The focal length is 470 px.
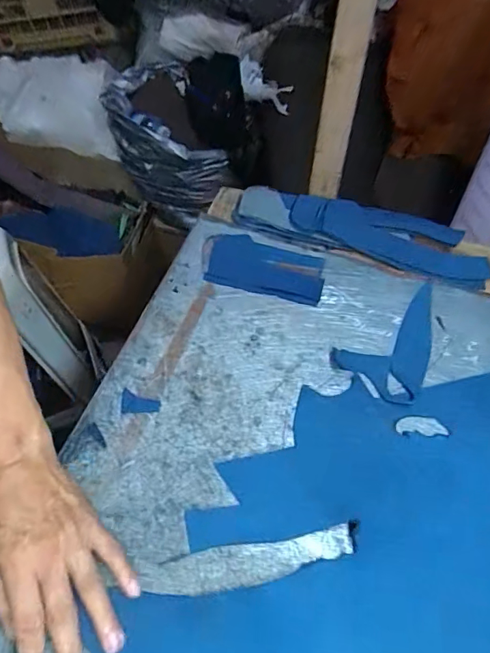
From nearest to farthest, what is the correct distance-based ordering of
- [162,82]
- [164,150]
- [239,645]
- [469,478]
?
[239,645]
[469,478]
[164,150]
[162,82]

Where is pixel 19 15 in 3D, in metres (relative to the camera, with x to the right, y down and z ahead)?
(-0.748, -1.033, 1.569)

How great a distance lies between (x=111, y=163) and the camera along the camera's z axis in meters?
1.651

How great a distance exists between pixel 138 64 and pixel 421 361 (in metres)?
1.432

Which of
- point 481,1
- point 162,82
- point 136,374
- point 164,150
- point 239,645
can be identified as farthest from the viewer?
point 162,82

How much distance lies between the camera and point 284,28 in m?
1.332

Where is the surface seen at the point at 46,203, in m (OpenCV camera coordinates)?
(-0.685, -0.424, 1.630)

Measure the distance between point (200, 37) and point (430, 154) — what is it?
722 millimetres

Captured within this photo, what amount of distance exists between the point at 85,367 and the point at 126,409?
0.860 meters

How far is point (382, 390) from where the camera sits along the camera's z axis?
47.9 cm

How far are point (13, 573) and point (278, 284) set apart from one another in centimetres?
37.5

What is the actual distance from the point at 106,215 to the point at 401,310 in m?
1.345

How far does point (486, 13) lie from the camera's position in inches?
40.79

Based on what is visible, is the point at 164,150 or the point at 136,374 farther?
the point at 164,150

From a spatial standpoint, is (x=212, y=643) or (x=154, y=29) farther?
(x=154, y=29)

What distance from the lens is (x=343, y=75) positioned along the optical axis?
51.6cm

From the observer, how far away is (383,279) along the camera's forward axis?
1.866ft

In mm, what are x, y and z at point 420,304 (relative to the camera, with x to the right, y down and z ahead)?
(203, -26, 548)

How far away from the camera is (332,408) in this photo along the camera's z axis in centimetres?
46.8

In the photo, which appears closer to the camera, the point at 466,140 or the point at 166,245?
the point at 466,140

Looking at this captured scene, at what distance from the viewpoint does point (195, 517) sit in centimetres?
40.6

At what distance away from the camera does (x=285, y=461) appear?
43.7 cm

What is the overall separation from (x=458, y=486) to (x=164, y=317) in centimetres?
33.6
